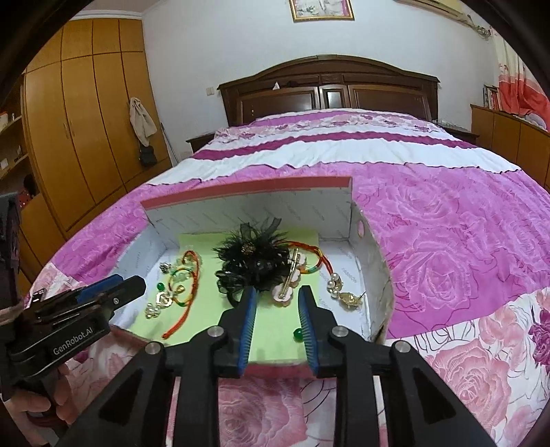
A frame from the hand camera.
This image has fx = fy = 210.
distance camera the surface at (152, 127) approx. 1738 mm
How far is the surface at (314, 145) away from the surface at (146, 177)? approx. 1960 mm
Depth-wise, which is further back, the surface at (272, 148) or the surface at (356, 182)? the surface at (272, 148)
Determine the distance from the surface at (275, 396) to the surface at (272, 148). approx. 758 mm
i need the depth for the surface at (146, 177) approx. 1860 mm
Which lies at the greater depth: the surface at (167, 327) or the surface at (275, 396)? the surface at (167, 327)
